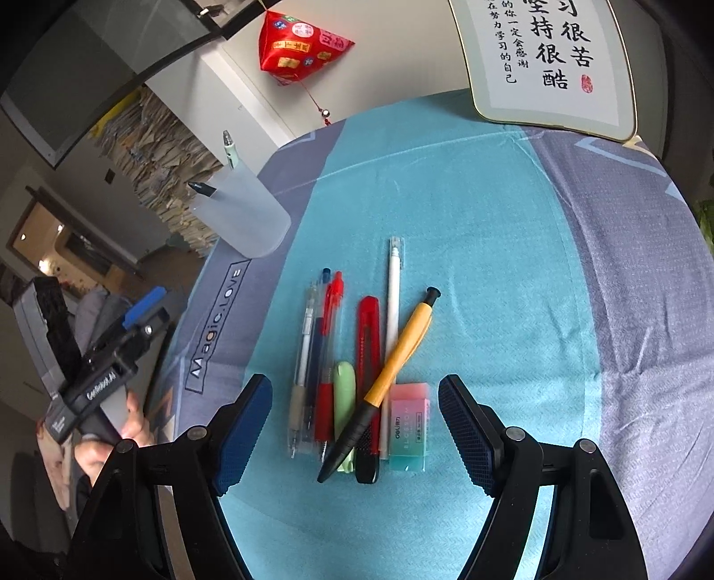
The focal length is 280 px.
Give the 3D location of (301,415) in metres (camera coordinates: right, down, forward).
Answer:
(-0.035, 0.073, 0.168)

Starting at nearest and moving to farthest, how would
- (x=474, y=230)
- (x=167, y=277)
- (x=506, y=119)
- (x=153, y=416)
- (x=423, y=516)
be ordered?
(x=423, y=516) → (x=474, y=230) → (x=506, y=119) → (x=153, y=416) → (x=167, y=277)

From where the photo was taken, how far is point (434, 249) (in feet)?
0.621

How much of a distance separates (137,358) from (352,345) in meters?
0.146

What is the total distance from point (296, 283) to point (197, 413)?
6.42 inches

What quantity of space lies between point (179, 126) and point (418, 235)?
99.1 cm

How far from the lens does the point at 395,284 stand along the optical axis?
0.183 meters

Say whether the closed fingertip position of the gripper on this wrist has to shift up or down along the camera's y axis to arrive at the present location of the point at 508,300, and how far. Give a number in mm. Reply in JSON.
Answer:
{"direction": "up", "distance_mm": 39}

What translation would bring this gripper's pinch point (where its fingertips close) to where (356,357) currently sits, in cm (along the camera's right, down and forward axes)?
(0.0, -0.3, 4.5)

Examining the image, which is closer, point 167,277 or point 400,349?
point 400,349

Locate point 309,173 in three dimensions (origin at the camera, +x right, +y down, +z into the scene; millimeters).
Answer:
(-61, -178, 340)

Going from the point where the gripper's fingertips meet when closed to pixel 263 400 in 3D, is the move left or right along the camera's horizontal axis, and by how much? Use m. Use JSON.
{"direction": "left", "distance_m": 0.037}

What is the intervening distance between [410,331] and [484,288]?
55mm

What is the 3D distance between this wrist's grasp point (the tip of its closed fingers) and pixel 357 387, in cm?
3.4

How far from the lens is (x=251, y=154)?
26.87 inches

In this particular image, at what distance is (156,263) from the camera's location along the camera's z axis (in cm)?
229.2

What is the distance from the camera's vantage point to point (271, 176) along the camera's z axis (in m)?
0.403

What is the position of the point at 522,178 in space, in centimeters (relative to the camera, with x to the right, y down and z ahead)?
(13.9, -10.5, 17.9)

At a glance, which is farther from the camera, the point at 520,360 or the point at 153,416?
the point at 153,416

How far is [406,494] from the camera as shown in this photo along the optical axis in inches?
4.76

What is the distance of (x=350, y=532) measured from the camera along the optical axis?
0.393 ft

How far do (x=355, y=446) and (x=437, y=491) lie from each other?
52mm

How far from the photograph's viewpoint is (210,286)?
319mm

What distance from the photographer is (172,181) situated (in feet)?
3.228

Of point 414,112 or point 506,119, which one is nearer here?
point 506,119

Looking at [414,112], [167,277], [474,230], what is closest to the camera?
[474,230]

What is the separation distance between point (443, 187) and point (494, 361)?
155 millimetres
